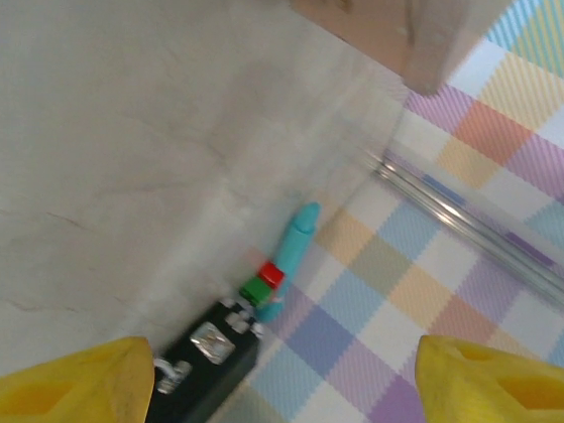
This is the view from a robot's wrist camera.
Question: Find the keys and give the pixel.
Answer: No keys in view, so I can't say.

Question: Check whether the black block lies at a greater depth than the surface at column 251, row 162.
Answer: Yep.

